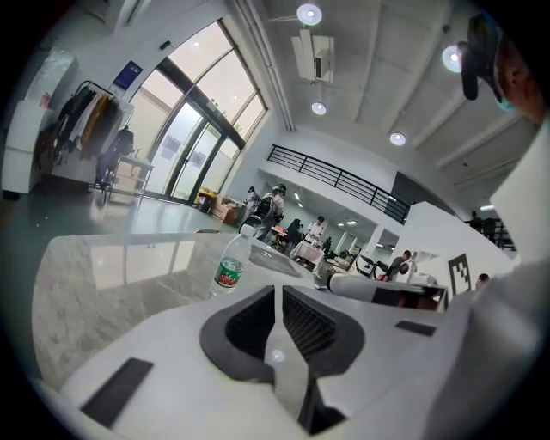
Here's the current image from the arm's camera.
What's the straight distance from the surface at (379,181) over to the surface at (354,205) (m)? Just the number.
1.46
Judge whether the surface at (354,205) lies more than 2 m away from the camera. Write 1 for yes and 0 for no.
1
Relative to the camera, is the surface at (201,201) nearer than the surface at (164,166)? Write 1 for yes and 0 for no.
0
